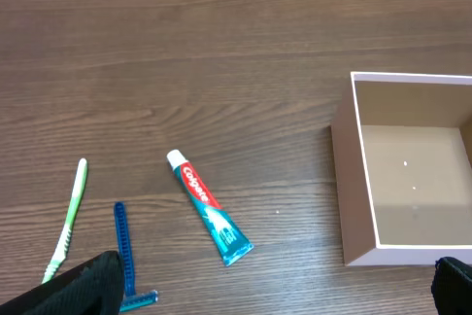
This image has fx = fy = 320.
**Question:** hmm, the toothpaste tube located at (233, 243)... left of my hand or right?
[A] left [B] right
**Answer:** [A] left

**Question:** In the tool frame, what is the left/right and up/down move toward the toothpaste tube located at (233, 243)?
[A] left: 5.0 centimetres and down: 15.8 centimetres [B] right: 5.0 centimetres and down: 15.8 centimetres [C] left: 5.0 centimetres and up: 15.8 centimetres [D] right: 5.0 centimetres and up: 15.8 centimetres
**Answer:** [A] left: 5.0 centimetres and down: 15.8 centimetres

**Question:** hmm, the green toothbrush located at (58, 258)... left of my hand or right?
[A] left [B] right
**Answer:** [A] left

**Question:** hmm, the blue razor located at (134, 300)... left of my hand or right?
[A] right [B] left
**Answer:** [B] left

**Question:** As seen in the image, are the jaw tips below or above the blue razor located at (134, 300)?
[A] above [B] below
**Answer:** [A] above

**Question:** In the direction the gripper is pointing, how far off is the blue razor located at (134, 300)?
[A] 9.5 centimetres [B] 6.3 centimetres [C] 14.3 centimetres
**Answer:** [C] 14.3 centimetres

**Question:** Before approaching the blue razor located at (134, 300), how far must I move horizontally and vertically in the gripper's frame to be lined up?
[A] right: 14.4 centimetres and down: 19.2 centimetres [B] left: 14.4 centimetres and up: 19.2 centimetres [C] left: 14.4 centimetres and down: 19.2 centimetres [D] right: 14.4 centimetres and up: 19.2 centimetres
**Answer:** [C] left: 14.4 centimetres and down: 19.2 centimetres

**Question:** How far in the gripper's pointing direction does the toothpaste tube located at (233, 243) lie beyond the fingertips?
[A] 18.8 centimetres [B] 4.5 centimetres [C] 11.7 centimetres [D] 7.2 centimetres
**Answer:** [A] 18.8 centimetres

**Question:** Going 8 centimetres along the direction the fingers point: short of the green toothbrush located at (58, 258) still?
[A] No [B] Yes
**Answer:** [B] Yes

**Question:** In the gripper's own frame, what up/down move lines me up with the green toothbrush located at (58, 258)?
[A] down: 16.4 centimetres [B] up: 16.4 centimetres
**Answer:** [A] down: 16.4 centimetres

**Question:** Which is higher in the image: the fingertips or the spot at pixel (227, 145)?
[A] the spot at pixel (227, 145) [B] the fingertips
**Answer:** [A] the spot at pixel (227, 145)

